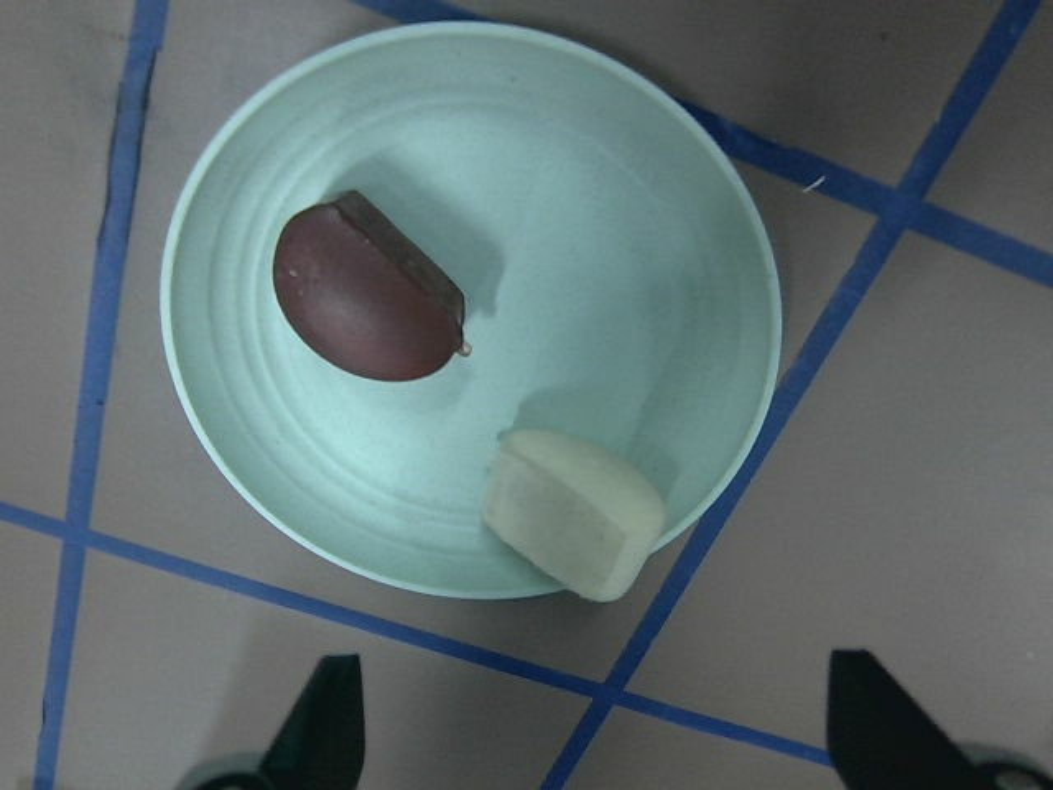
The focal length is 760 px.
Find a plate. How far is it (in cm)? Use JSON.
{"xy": [598, 234], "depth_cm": 25.0}
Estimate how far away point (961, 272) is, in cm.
25.4
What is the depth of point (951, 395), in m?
0.274
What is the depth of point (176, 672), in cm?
34.9
